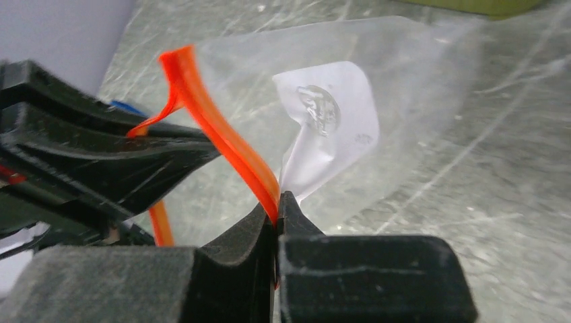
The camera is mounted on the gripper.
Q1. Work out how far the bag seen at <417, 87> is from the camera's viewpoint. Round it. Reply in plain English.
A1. The depth is 37 cm.

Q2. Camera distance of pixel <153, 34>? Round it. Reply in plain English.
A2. It's roughly 58 cm from the lens.

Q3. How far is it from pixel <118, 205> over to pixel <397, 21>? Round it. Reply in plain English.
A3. Somewhere around 39 cm.

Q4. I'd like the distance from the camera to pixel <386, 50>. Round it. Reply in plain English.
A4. 39 cm or so.

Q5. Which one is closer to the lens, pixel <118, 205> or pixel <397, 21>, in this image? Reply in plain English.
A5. Looks like pixel <118, 205>.

